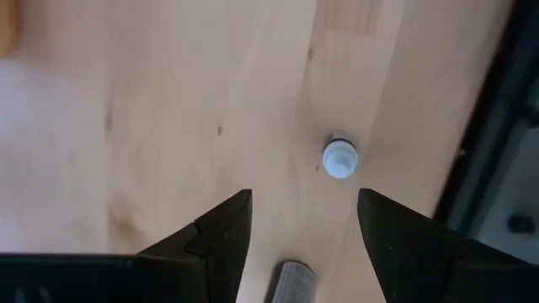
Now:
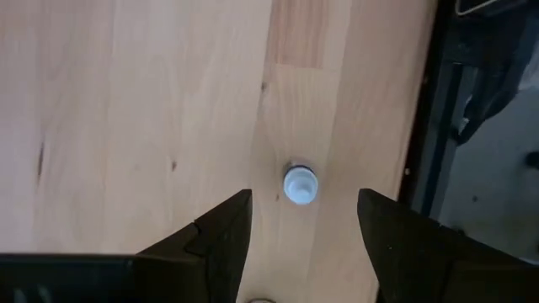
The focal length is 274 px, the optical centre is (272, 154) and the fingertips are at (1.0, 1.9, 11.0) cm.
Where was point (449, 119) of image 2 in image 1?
[524, 96]
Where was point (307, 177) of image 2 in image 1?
[347, 152]
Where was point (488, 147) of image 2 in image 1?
out of view
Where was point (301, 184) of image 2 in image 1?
[340, 158]
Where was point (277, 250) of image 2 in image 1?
[314, 217]
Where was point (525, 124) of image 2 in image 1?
out of view
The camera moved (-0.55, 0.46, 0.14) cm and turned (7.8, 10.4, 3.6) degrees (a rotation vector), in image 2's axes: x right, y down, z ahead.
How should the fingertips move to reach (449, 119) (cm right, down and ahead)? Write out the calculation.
In image 1: (524, 96)
Lens distortion: small
With the camera's turn undone = (524, 96) rotated by (-7.8, -10.4, -3.6) degrees = (438, 127)
Shift in x = 438 - 449 = -11 px
Pixels from centre = 438 - 272 = 166 px
Depth = (focal length * move right - pixels from centre * move ahead) / shift = (274 * (-0.55) - 166 * 0.14) / (-11) = (-150.7 - 23.24) / (-11) = -173.94 / (-11) = 15.8 cm
Right of the camera: about 10.4 cm
Down from the camera: about -2.1 cm
From the fingertips = (right, down, depth) - fingertips = (10.4, -2.1, 15.8) - (1.0, 1.9, 11.0) = (9.4, -4.0, 4.8) cm
Would the fingertips close on that exact spot? no
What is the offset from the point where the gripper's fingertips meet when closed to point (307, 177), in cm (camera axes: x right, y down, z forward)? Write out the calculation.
In image 1: (347, 152)
Lens distortion: small
With the camera's turn undone = (347, 152) rotated by (-7.8, -10.4, -3.6) degrees = (297, 186)
Shift in x = 297 - 307 = -10 px
Pixels from centre = 297 - 272 = 25 px
Depth = (focal length * move right - pixels from centre * move ahead) / shift = (274 * (-0.55) - 25 * 0.14) / (-10) = (-150.7 - 3.5) / (-10) = -154.2 / (-10) = 15.4 cm
Right of the camera = (x - centre x) * depth / focal length = (307 - 272) * 15.4 / 274 = 2.0 cm
Down from the camera = (y - centre y) * depth / focal length = (177 - 154) * 15.4 / 274 = 1.3 cm
From the fingertips = (right, down, depth) - fingertips = (2.0, 1.3, 15.4) - (1.0, 1.9, 11.0) = (1.0, -0.6, 4.4) cm
Would the fingertips close on that exact spot? no
